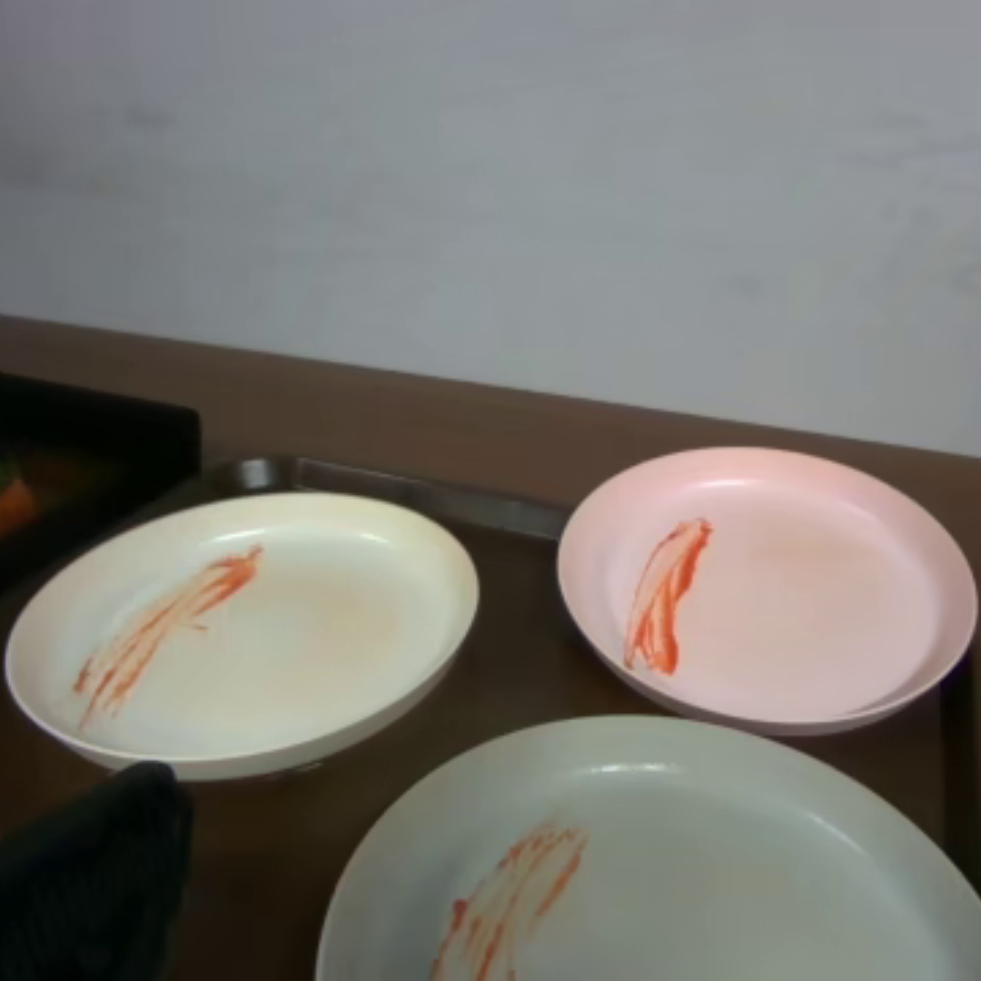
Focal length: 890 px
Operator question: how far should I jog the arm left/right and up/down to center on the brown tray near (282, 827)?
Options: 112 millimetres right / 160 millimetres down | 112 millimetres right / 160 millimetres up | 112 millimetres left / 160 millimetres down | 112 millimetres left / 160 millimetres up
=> 112 millimetres left / 160 millimetres down
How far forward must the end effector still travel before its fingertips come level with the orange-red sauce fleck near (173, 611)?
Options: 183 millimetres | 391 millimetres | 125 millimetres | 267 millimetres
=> 267 millimetres
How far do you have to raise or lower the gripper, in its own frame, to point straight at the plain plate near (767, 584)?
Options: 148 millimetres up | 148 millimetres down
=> 148 millimetres down
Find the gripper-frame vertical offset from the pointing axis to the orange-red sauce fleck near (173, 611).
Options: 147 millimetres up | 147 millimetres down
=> 147 millimetres down
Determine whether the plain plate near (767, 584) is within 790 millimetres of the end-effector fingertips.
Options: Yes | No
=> Yes
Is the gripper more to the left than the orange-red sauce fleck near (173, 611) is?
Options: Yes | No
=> No
